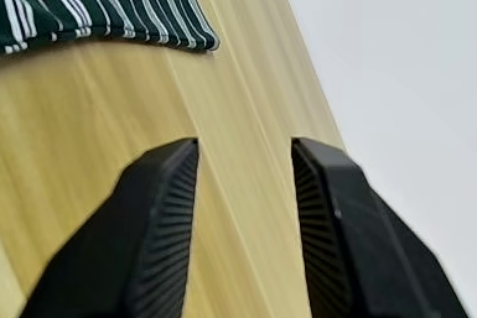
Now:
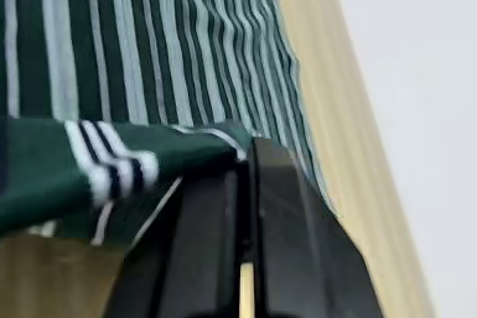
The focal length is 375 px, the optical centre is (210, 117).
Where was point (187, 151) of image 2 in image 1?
moved
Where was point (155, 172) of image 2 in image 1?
moved
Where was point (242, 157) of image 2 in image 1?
moved
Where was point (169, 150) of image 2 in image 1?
moved
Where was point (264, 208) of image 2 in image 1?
on the gripper
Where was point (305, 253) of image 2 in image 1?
on the gripper
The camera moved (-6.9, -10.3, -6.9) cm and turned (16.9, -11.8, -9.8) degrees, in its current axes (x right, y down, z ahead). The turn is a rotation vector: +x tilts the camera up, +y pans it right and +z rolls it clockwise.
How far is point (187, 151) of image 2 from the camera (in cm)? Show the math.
Same point in image 1: it moved, so can't triangulate
Depth ≈ 7.8 cm
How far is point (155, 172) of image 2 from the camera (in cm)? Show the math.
Same point in image 1: it moved, so can't triangulate
Depth ≈ 7.5 cm
